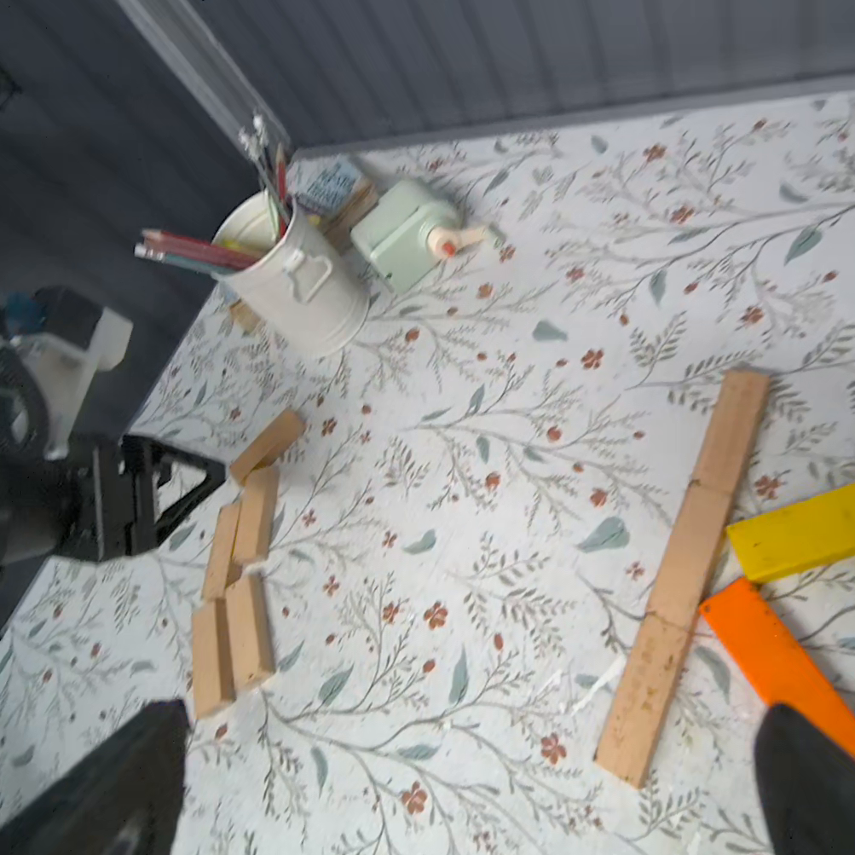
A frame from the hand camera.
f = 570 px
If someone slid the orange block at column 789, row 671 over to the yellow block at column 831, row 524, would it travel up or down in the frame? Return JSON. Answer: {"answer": "up"}
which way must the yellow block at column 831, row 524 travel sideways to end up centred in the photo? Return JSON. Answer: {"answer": "left"}
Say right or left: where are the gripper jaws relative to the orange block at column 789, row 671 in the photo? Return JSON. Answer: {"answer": "left"}
